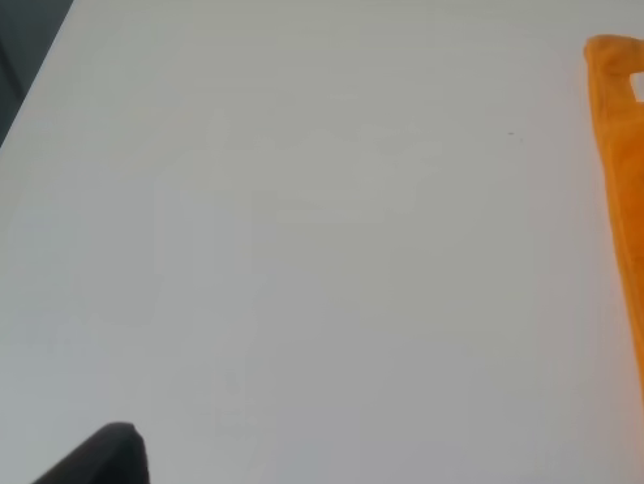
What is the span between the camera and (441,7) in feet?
2.068

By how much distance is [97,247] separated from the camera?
19.22 inches

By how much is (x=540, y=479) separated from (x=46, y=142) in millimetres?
384

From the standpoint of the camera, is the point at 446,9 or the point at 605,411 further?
the point at 446,9

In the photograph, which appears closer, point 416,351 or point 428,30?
point 416,351

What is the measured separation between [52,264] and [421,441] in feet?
0.796

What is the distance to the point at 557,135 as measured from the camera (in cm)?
53.3

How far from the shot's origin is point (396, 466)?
387 mm

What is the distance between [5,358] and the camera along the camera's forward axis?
44.0 centimetres

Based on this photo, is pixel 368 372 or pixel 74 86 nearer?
pixel 368 372

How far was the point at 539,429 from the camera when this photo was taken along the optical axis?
39.5 cm

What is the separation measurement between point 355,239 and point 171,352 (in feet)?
0.420

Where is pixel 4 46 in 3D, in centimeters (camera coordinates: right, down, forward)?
(-34.4, -21.3, 89.5)

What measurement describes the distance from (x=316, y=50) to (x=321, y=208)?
0.161 m

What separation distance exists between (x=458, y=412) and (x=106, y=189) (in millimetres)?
267

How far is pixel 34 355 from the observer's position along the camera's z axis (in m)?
0.440

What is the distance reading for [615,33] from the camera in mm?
596

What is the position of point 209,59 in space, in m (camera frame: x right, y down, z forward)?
(-0.084, -0.136, 0.602)

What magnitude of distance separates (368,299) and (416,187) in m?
0.095

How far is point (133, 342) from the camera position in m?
0.442

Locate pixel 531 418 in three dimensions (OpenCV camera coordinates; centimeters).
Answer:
(10.7, 9.0, 39.9)
